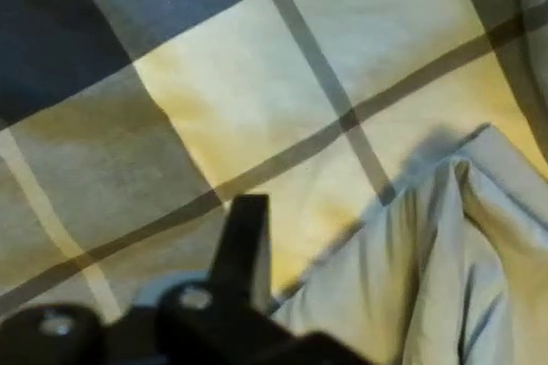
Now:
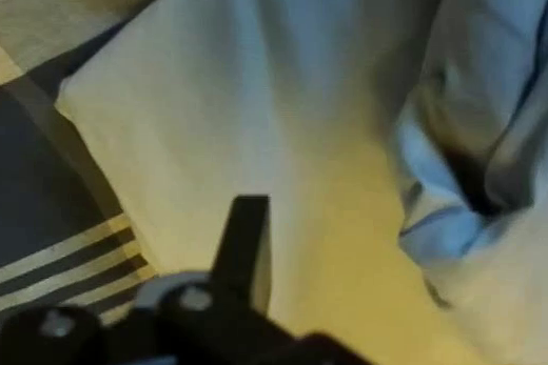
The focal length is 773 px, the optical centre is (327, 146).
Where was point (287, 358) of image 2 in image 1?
on the gripper
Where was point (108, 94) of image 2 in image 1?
out of view
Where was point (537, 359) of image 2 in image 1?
out of view
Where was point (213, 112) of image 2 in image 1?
out of view
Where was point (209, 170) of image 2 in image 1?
out of view
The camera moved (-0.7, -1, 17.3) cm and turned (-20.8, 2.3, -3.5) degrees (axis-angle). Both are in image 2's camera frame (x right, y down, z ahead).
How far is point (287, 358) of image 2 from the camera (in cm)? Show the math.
Same point in image 1: it moves with the camera, so can't triangulate
Depth ≈ 9.4 cm
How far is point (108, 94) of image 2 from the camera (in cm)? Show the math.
Same point in image 1: out of view, so can't triangulate
Depth ≈ 23.4 cm
